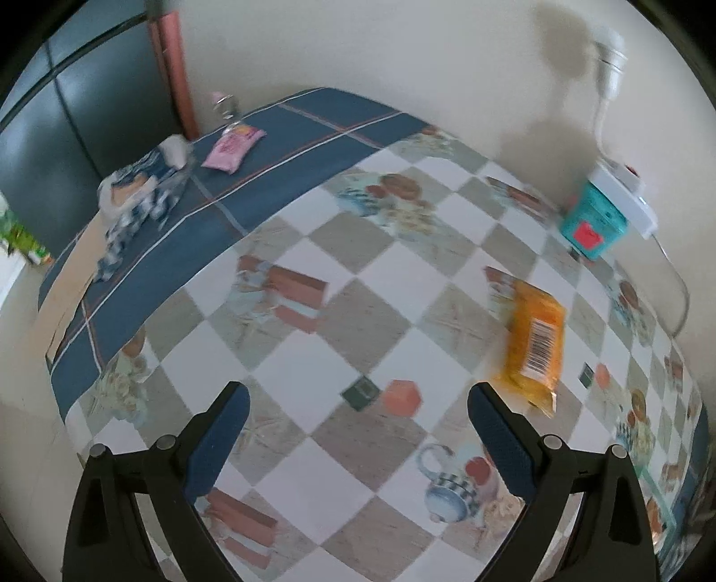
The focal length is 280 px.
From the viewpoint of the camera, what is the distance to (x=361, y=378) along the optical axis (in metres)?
0.20

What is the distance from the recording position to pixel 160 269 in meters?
0.23

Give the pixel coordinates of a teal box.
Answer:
(593,226)

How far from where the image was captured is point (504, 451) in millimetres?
73

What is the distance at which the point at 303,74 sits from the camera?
0.46 meters

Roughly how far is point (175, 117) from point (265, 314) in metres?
1.29

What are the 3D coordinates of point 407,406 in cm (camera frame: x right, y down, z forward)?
(3.8, 7.5, 19.7)

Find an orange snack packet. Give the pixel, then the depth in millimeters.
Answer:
(535, 340), 184 millimeters

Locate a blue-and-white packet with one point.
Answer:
[139,197]

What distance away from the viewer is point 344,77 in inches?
16.39

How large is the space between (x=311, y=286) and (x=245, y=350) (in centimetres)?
7.9

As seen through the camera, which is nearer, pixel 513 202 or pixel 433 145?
pixel 513 202

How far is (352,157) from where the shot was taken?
32.4 cm

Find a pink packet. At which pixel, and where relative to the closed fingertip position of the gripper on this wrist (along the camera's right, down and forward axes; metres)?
(233, 146), offset (-0.161, -0.245, 0.158)

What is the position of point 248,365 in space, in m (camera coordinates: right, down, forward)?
(-0.086, 0.045, 0.203)

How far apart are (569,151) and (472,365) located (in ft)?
1.14

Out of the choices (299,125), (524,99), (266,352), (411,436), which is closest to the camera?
(411,436)

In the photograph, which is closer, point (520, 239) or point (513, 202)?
point (520, 239)

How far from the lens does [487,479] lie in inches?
6.76

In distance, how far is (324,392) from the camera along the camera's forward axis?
19.9 centimetres

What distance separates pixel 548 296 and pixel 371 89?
0.48m
